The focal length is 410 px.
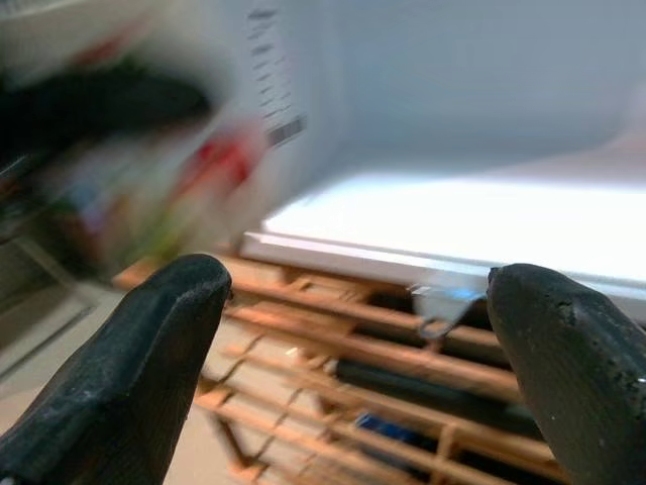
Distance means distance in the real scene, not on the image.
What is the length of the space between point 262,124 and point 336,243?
12.0 cm

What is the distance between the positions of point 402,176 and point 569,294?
0.328 meters

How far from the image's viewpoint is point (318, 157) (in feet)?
1.368

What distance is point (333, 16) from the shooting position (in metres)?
0.392

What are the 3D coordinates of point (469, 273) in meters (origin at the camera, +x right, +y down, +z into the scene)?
(0.099, 0.024, 0.275)

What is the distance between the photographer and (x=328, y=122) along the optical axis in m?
0.430

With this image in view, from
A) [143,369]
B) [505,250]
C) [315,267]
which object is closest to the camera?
[143,369]

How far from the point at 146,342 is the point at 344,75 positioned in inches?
16.28

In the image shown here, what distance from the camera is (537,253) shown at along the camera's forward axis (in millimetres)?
267

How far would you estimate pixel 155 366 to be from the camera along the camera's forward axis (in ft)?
0.212

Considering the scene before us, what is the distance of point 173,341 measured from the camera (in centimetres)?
7.0

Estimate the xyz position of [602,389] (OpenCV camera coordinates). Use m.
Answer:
(0.043, 0.023, 0.062)

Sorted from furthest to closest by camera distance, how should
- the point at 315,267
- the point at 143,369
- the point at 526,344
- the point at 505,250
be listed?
the point at 315,267, the point at 505,250, the point at 526,344, the point at 143,369

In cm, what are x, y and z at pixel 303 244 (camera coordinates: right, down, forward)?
(-1.7, 0.5, 34.7)

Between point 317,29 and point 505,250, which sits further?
point 317,29

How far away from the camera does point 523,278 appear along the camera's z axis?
8.7 centimetres

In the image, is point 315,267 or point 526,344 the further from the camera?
point 315,267

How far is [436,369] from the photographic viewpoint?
0.267m

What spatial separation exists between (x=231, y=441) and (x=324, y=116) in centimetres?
43.8

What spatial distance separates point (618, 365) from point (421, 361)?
22.4 centimetres

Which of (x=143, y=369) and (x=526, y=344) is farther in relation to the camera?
(x=526, y=344)

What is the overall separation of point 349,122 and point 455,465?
350 mm

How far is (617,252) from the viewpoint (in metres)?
0.252
